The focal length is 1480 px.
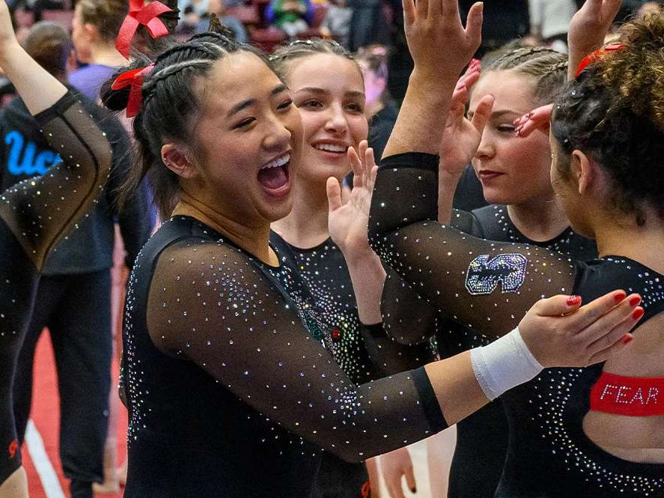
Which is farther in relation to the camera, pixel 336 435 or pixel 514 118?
pixel 514 118

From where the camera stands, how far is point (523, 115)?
302 centimetres

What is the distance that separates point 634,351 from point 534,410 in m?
0.21

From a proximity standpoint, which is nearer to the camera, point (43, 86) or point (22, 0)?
point (43, 86)

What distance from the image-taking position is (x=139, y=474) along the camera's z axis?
242cm

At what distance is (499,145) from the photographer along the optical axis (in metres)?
3.00

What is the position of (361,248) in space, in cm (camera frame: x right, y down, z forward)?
(5, 0, 276)

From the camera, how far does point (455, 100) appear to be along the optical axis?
2.73 meters

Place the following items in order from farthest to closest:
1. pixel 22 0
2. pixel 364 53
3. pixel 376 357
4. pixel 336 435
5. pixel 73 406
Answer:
pixel 22 0 → pixel 364 53 → pixel 73 406 → pixel 376 357 → pixel 336 435

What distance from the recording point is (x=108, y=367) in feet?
19.5

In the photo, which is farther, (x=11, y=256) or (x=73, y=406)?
(x=73, y=406)

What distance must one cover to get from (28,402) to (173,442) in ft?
11.2

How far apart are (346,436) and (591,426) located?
0.43 meters

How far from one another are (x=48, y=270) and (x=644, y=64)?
3.68 meters

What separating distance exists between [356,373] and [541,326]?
36.3 inches

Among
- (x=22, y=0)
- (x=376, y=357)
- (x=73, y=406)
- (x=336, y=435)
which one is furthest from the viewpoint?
(x=22, y=0)

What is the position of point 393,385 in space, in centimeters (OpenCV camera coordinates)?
(9, 21, 225)

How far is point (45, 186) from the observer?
11.2ft

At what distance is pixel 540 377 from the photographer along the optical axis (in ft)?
8.02

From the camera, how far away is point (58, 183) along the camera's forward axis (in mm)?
3394

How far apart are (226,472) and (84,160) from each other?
1.20 metres

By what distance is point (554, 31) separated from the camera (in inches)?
589

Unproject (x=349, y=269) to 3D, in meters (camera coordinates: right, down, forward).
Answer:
(0.03, 0.04, 2.87)
